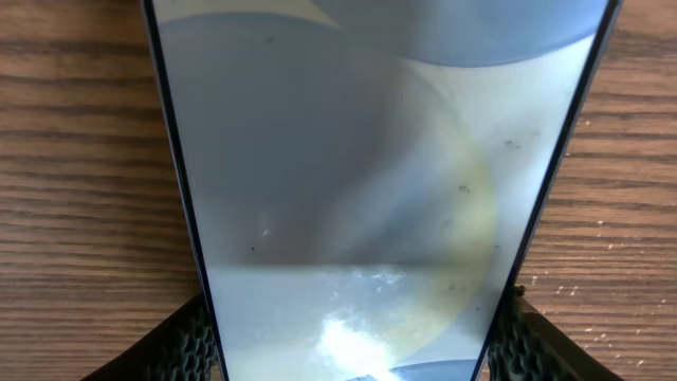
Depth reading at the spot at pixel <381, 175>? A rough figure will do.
The spot at pixel <381, 175> appears at a camera distance of 8 centimeters.

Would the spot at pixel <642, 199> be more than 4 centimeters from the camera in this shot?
Yes

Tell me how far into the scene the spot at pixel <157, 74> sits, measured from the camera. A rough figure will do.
The depth at the spot at pixel <157, 74> is 7 centimeters.

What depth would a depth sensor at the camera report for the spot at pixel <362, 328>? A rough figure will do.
Measured from the camera, the spot at pixel <362, 328> is 9 centimeters away.

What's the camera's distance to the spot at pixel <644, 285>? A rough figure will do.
The spot at pixel <644, 285> has a depth from the camera of 9 centimeters.

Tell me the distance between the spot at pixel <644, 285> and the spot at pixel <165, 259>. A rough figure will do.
Taking depth into account, the spot at pixel <644, 285> and the spot at pixel <165, 259> are 13 centimeters apart.

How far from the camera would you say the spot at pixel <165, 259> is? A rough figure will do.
The distance between the lens and the spot at pixel <165, 259> is 9 centimeters.

